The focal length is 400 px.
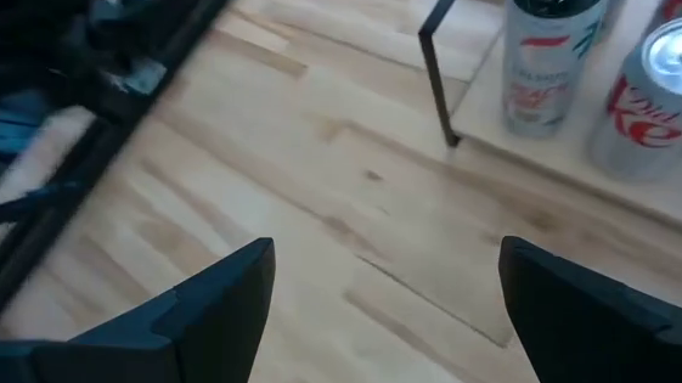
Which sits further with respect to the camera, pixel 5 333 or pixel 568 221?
pixel 5 333

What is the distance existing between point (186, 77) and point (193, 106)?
2.34 inches

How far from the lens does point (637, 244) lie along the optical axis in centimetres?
33.2

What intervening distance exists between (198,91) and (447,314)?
17.82 inches

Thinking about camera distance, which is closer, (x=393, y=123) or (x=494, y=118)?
(x=494, y=118)

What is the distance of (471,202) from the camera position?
0.392 metres

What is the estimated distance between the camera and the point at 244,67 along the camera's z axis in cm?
55.8

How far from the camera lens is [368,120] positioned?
462mm

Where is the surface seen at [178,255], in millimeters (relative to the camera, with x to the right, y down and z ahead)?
(-200, 79, 492)

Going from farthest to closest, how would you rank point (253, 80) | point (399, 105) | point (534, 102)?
1. point (253, 80)
2. point (399, 105)
3. point (534, 102)

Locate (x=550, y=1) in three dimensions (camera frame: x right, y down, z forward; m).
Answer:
(0.123, -0.111, 0.224)

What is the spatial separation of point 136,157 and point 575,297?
2.000ft

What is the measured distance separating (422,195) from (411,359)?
161mm

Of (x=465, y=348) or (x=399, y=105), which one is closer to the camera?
(x=465, y=348)

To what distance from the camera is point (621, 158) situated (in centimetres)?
28.5

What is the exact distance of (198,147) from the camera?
1.767ft

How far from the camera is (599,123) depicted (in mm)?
293

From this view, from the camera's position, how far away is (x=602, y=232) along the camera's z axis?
1.129 ft

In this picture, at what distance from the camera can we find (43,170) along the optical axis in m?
0.664

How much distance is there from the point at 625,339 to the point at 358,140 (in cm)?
40.7

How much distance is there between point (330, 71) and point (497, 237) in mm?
289

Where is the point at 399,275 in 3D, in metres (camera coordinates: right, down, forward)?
(0.059, 0.084, 0.393)

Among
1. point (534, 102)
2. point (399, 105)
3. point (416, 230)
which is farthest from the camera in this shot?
point (399, 105)
